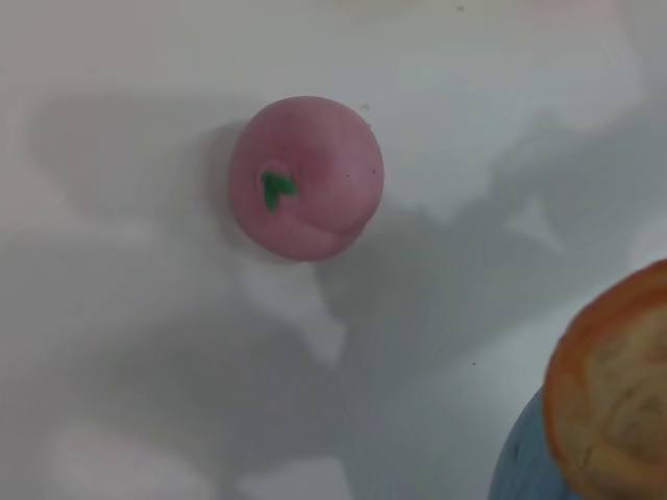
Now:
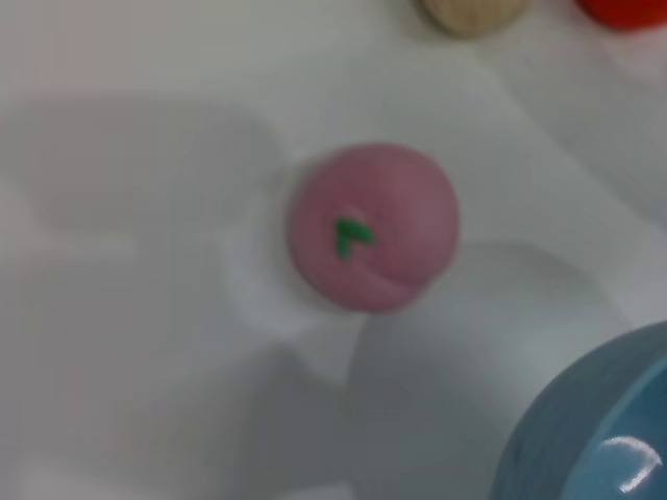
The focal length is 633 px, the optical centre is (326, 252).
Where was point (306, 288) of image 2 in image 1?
[251, 244]
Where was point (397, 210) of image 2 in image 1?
[317, 160]
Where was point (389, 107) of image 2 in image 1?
[323, 62]
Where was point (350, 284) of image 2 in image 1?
[283, 236]
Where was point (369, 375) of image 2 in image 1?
[318, 322]
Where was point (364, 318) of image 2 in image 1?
[309, 268]
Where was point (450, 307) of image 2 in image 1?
[395, 252]
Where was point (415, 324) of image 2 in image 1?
[361, 270]
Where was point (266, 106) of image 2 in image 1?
[199, 73]
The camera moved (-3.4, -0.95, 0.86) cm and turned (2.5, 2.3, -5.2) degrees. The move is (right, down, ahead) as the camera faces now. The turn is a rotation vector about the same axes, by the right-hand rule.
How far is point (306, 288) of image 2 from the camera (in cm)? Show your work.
Same point in image 1: (251, 244)
Lens distortion: small
With the camera's turn undone = (251, 244) rotated by (-2.5, -2.3, 5.2) degrees = (225, 264)
Shift in x = 225 - 306 = -81 px
Pixels from centre = 225 - 326 = -101 px
Depth = (focal length · move right - pixels from centre · move ahead) / shift = (633 · (-3.4) - (-101) · 0.86) / (-81) = (-2152.2 - (-86.86)) / (-81) = -2065.34 / (-81) = 25.5 cm
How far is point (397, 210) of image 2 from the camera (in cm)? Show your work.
Same point in image 1: (317, 160)
Lens distortion: small
With the camera's turn undone = (317, 160) rotated by (-2.5, -2.3, 5.2) degrees = (299, 186)
Shift in x = 299 - 397 = -98 px
Pixels from centre = 299 - 326 = -27 px
Depth = (focal length · move right - pixels from centre · move ahead) / shift = (633 · (-3.4) - (-27) · 0.86) / (-98) = (-2152.2 - (-23.22)) / (-98) = -2128.98 / (-98) = 21.7 cm
